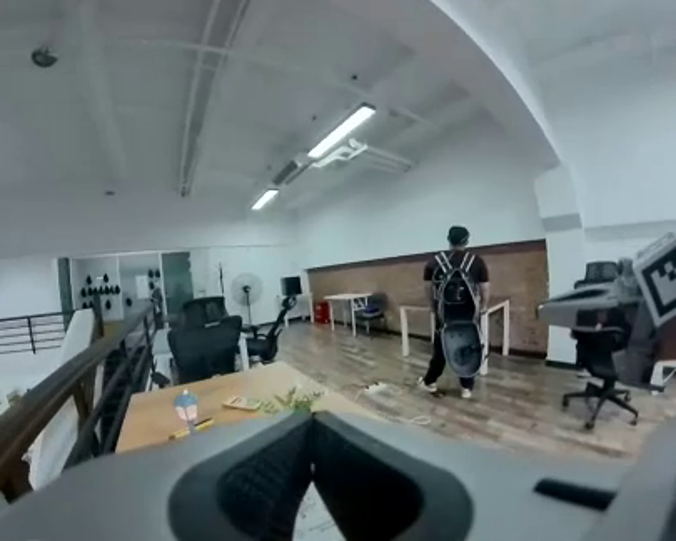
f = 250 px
Compare the depth of point (348, 55) and point (531, 161); which is closer to the camera? Reply in plain English.
Answer:
The nearer one is point (348, 55).
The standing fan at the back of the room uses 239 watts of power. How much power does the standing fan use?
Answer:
239 watts
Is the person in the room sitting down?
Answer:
No, the person is standing.
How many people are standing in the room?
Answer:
There is one person standing in the room.
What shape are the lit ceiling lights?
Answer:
They are long, thin rectangles.
